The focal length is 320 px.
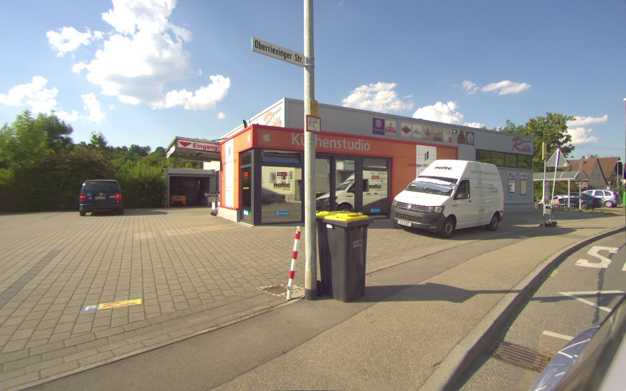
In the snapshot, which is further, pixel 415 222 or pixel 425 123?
pixel 425 123

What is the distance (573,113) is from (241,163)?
167ft

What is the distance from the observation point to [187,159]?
61.6ft

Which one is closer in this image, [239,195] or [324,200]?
[239,195]

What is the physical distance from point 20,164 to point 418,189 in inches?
792

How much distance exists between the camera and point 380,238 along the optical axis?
29.5 ft

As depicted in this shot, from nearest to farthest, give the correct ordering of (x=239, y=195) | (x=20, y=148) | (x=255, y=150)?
(x=255, y=150) < (x=239, y=195) < (x=20, y=148)

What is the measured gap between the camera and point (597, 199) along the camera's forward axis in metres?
25.6

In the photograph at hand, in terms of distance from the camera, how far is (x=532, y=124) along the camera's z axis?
45907mm

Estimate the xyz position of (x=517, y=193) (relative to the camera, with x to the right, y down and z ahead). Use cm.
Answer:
(1276, 9, 1978)

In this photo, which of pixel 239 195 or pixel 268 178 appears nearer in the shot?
pixel 239 195

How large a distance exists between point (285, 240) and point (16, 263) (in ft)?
16.5

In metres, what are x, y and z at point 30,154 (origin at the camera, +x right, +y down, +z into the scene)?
(-15.30, -1.98, 17.81)

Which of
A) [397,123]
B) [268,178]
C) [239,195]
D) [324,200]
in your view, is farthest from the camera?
[268,178]

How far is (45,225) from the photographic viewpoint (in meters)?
11.0

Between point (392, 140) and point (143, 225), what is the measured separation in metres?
9.65

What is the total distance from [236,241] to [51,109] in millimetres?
26601

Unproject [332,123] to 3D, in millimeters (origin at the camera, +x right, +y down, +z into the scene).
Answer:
(966, -2719, 13463)

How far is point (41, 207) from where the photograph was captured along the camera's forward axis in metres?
17.4

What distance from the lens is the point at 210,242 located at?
24.8 ft

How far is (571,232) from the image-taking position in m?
11.5

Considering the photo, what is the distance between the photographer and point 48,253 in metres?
6.32

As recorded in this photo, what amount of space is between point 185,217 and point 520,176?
19350 mm
